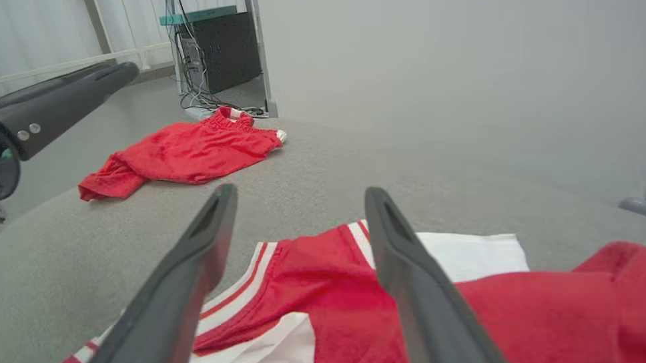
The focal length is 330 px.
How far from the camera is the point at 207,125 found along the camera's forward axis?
52.5 centimetres

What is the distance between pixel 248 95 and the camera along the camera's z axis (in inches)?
76.81

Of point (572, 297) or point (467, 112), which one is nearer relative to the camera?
point (572, 297)

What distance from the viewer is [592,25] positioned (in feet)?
1.562

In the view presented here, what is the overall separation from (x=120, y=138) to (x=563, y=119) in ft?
5.856

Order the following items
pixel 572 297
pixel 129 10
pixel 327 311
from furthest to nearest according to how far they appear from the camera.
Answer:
pixel 129 10 → pixel 327 311 → pixel 572 297

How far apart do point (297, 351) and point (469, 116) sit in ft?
2.021

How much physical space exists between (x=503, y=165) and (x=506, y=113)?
4.06 inches

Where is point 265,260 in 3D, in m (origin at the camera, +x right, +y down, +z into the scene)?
(-0.045, 0.062, 0.255)

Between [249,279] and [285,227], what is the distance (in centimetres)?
7.9

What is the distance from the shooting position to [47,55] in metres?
2.229

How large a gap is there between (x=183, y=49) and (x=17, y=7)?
125.7 centimetres

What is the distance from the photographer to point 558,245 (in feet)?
0.876

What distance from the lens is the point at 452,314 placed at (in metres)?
0.066

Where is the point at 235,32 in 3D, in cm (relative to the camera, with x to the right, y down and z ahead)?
(-55.7, -95.4, 202.8)

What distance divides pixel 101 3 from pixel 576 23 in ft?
9.741

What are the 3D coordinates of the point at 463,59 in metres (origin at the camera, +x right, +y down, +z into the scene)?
(0.267, -0.234, 0.628)

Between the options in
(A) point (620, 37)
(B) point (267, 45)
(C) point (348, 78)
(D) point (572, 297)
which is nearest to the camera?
(D) point (572, 297)

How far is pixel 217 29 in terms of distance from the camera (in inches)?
75.57

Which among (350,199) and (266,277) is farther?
(350,199)

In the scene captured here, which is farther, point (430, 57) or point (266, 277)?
point (430, 57)

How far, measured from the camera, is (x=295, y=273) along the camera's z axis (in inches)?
9.29

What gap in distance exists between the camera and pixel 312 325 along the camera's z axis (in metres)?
0.196
